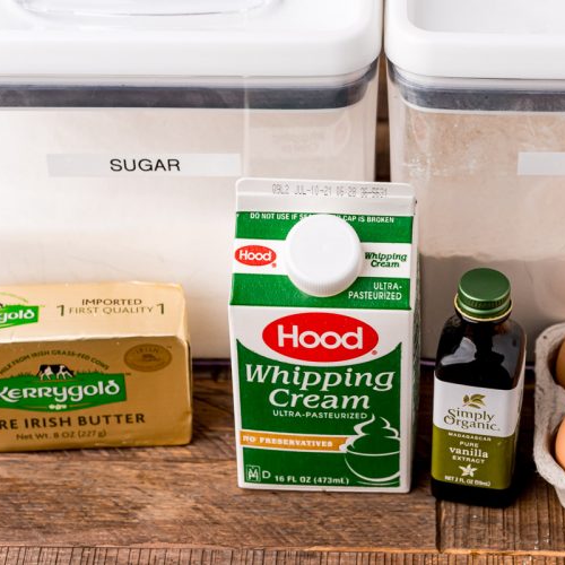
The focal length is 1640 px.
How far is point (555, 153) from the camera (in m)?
0.703
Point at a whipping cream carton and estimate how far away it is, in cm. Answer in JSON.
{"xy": [324, 335], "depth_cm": 67.8}
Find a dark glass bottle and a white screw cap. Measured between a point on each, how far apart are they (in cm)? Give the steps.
Dark glass bottle: pixel (477, 393), depth ~ 67.8 cm
White screw cap: pixel (322, 254), depth ~ 67.4 cm
Difference across the image ~ 8.6 cm
Depth difference = 67.8 - 67.4 = 0.4 cm
Total distance = sqrt(difference across the image**2 + depth difference**2) = sqrt(8.6**2 + 0.4**2) = 8.6 cm
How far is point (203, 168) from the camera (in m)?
0.718
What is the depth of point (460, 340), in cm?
67.6
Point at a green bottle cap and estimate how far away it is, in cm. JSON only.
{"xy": [484, 295], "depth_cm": 65.7}
